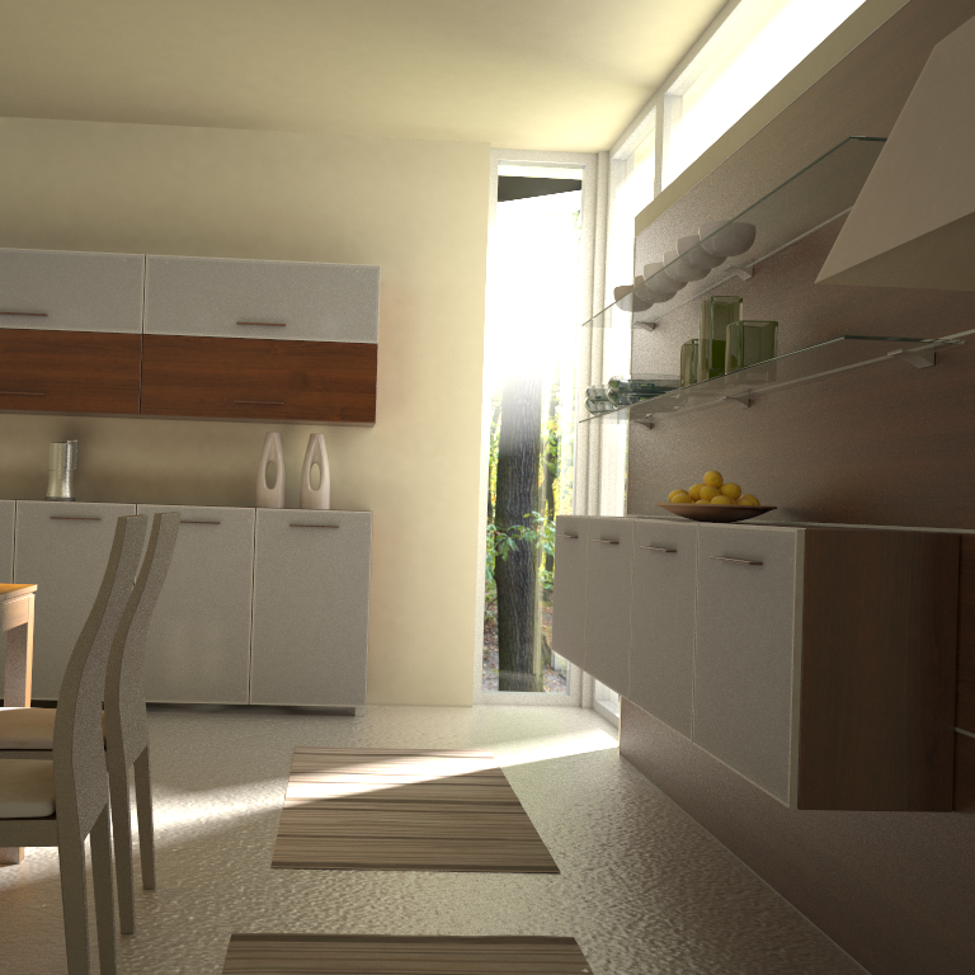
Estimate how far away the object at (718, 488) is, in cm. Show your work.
Edge pixels: (668, 498), (759, 501)
Physical size: about 26.3 cm
Size in the image = sqrt((759 - 668)^2 + (501 - 498)^2) = 91 px
Focal length: about 1130 px
Distance from the camera = focal length * physical size / size in the image = 1130 * 26.3 / 91 = 326.6 cm
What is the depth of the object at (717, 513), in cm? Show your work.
Edge pixels: (657, 504), (769, 511)
Physical size: about 32.3 cm
Size in the image = sqrt((769 - 657)^2 + (511 - 504)^2) = 112 px
Distance from the camera = focal length * physical size / size in the image = 1130 * 32.3 / 112 = 325.9 cm
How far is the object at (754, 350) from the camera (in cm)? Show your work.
Edge pixels: (746, 320), (746, 368)
Physical size: about 13.2 cm
Size in the image = 368 - 320 = 48 px
Distance from the camera = focal length * physical size / size in the image = 1130 * 13.2 / 48 = 310.8 cm
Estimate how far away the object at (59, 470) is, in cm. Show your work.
Edge pixels: (64, 441), (59, 500)
Physical size: about 29.8 cm
Size in the image = sqrt((64 - 59)^2 + (500 - 441)^2) = 59 px
Distance from the camera = focal length * physical size / size in the image = 1130 * 29.8 / 59 = 570.7 cm
